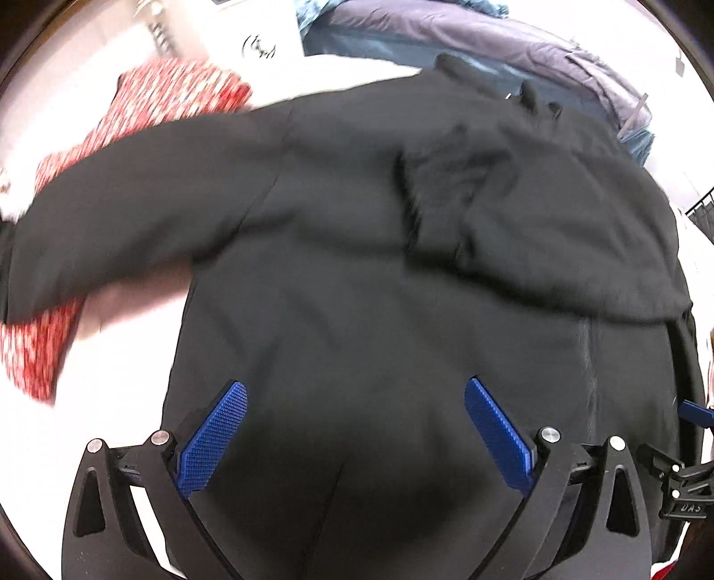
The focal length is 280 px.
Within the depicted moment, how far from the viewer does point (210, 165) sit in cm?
16.7

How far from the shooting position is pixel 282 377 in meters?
0.16

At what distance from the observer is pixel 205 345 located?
0.17m

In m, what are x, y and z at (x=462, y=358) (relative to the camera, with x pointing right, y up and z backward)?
(0.067, -0.038, -0.163)

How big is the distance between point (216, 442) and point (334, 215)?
0.15m

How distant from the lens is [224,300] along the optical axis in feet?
0.58

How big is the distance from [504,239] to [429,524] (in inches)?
8.03

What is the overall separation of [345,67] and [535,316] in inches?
16.62

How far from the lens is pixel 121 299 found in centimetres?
19.3

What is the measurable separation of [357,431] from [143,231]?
0.646 ft

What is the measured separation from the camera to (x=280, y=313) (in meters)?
0.17

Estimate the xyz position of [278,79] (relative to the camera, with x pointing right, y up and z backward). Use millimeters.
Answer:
(-122, 343, -311)

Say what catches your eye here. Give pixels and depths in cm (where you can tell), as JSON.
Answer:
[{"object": "red patterned cloth", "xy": [147, 106]}, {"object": "black jacket", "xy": [357, 277], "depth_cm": 17.9}, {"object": "white counter", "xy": [111, 393]}, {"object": "blue fabric", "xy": [401, 48]}, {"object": "grey-purple cover", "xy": [491, 40]}]

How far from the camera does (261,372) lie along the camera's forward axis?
0.538 ft

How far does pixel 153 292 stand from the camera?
7.61 inches
